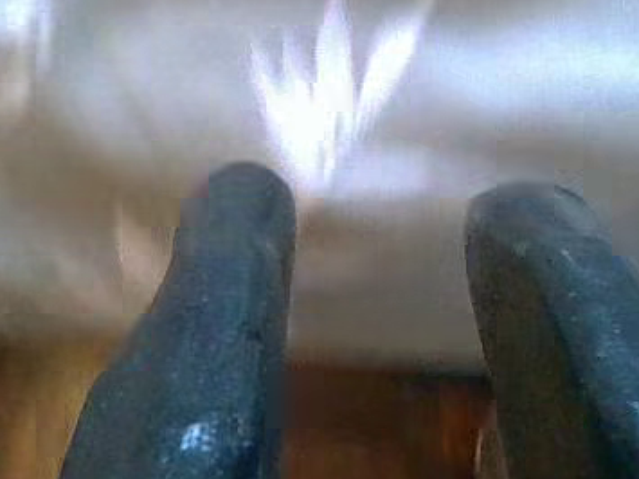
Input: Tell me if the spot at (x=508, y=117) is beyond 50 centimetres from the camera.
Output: No.
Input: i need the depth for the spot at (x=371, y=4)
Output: 18.6 centimetres.
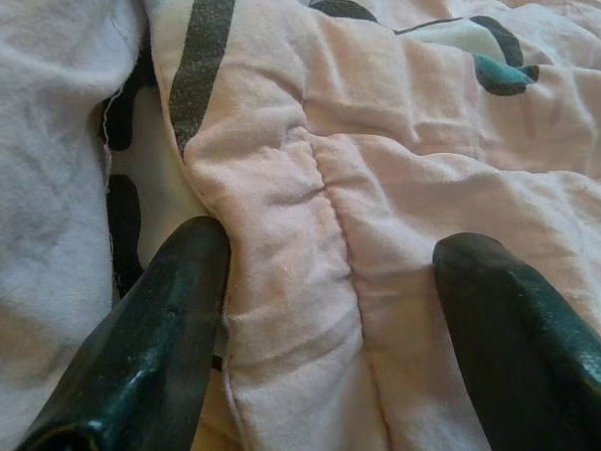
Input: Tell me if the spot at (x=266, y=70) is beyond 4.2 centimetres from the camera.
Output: Yes.
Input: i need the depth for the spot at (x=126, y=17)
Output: 9.1 centimetres.
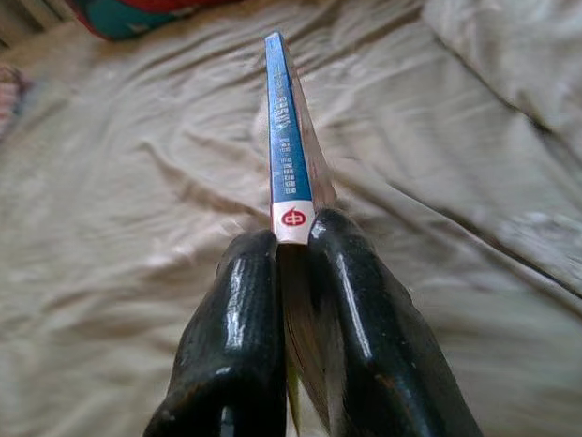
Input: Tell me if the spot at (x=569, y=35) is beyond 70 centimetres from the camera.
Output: No.
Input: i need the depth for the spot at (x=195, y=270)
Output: 35.4 centimetres.
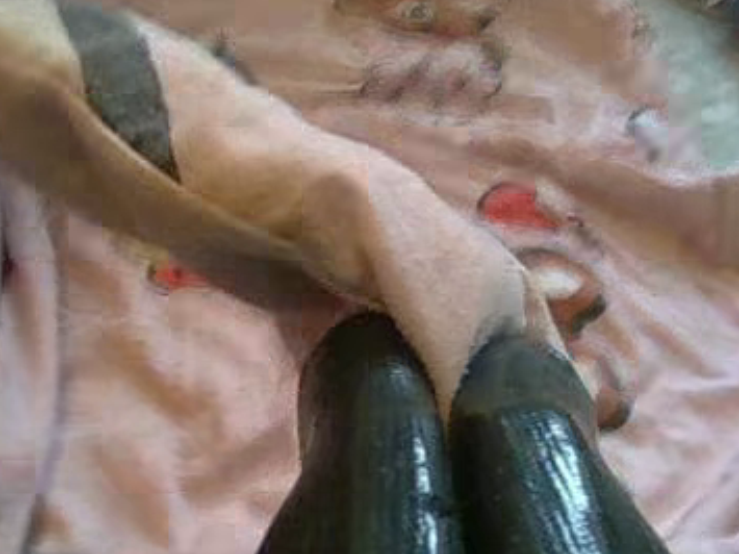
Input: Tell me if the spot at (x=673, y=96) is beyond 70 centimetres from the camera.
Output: Yes.
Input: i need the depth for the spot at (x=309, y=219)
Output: 8.5 centimetres.
